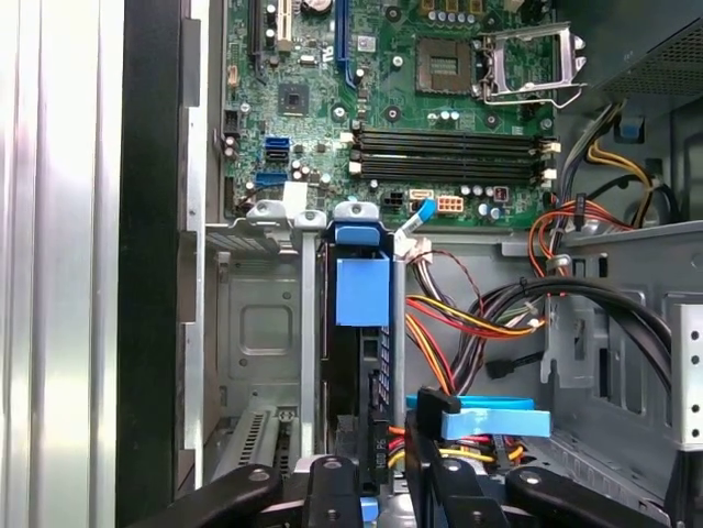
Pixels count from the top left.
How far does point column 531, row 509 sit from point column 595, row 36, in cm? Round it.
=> 31 cm.
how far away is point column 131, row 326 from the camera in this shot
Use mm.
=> 143 mm.
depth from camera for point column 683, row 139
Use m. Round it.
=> 0.34 m.
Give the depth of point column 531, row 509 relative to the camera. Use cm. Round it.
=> 10 cm.
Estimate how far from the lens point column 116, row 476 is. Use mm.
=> 141 mm.
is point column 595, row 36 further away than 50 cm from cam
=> No.
